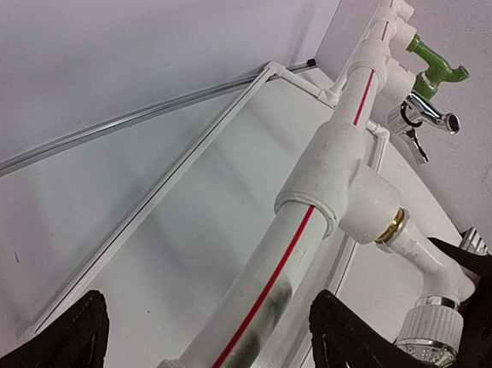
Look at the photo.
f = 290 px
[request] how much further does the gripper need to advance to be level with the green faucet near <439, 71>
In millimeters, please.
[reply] 258 millimeters
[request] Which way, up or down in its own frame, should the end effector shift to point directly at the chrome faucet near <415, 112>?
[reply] up
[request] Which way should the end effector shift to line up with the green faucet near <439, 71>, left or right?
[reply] right
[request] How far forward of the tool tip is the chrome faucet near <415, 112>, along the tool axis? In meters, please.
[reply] 0.165 meters
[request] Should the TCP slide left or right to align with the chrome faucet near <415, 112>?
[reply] right
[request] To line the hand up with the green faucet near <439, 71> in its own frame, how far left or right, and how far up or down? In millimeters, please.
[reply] right: 306 millimeters / up: 65 millimeters
